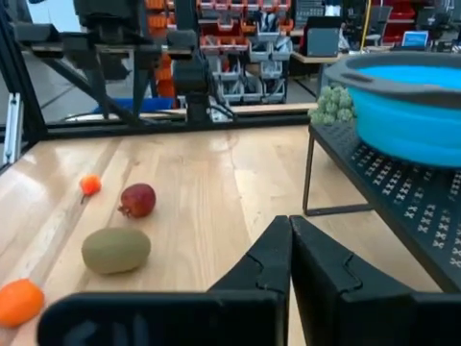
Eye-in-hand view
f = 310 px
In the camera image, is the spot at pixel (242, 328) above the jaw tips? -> No.
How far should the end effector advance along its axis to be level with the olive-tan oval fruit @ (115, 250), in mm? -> Something like 187 mm.
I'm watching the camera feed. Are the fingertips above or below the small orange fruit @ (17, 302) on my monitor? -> The fingertips appear above the small orange fruit @ (17, 302) in the frame.
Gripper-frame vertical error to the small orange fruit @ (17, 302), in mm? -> For the arm to point straight at the small orange fruit @ (17, 302), its up/down shift in the gripper's own frame is 157 mm down.
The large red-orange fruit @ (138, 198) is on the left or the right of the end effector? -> I'd say left.
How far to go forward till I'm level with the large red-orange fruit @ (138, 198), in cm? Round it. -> Estimated 29 cm.
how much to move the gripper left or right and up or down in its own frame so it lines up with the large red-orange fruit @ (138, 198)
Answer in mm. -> Move the gripper 176 mm to the left and 126 mm down.
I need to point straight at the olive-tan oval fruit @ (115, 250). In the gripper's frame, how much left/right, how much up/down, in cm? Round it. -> The alignment correction needed for the olive-tan oval fruit @ (115, 250) in the tool frame is 16 cm to the left and 14 cm down.
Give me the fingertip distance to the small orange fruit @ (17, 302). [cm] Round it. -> That's about 31 cm.
